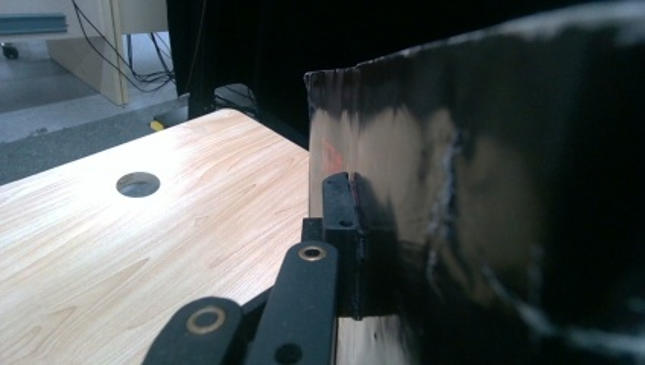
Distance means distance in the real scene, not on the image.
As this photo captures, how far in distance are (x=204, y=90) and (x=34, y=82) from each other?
0.792 m

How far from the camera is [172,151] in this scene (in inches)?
19.14

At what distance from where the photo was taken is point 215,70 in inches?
57.90

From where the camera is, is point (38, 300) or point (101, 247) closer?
point (38, 300)

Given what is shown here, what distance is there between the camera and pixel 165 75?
1764 mm

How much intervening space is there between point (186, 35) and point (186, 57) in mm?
89

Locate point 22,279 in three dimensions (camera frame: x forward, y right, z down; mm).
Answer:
(298, -274, 88)

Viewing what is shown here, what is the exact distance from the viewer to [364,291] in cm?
8.5

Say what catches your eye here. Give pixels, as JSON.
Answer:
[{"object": "magazine", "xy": [489, 189]}]

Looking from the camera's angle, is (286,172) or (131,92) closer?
(286,172)

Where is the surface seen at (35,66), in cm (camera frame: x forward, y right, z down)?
(160.5, -140.7, -57.1)

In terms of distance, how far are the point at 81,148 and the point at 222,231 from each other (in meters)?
1.204

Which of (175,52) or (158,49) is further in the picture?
(158,49)

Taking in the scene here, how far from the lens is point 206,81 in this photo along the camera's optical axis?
1465 mm

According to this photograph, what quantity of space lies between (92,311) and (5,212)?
0.160 meters

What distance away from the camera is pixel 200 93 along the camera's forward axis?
1.488m

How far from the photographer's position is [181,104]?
1.682 meters

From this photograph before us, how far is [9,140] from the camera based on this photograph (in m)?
1.198
